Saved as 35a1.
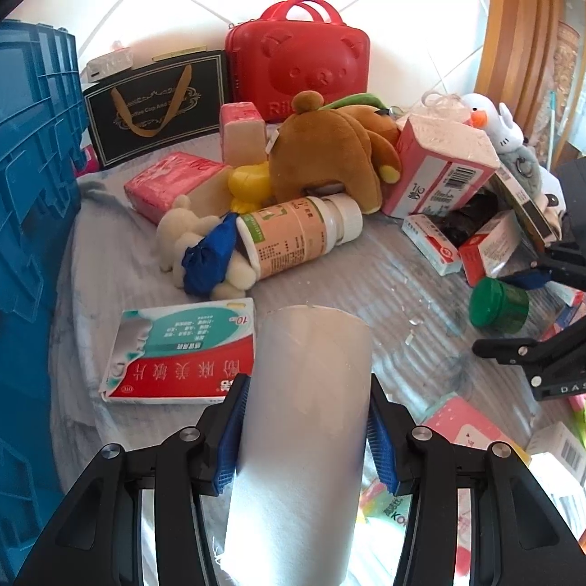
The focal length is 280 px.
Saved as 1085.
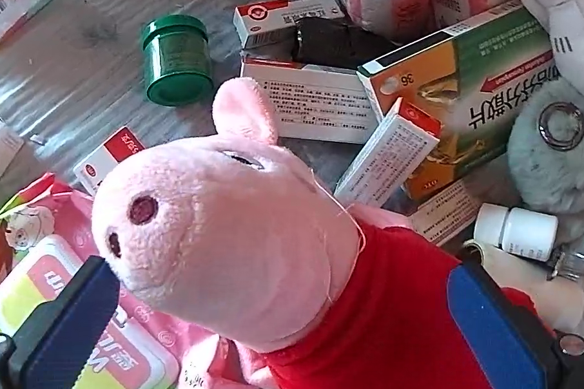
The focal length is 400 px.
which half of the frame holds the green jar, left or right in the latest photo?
Left.

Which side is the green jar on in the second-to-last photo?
Right.

